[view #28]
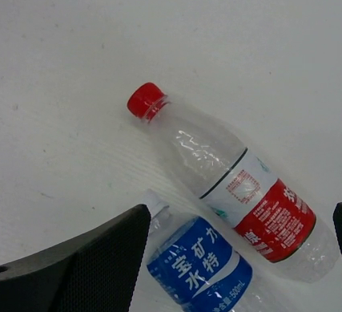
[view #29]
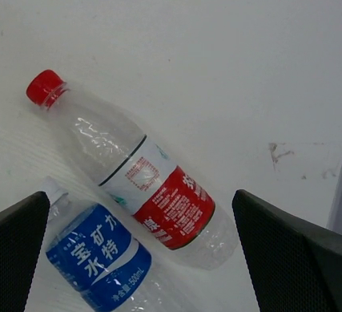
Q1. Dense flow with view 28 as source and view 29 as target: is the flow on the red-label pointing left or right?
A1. left

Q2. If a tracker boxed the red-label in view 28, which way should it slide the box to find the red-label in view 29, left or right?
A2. left

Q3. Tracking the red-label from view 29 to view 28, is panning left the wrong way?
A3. yes

